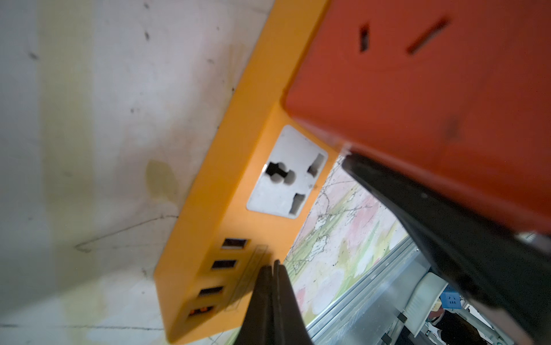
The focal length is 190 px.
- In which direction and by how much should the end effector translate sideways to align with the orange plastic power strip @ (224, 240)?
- Left 1.8 centimetres.
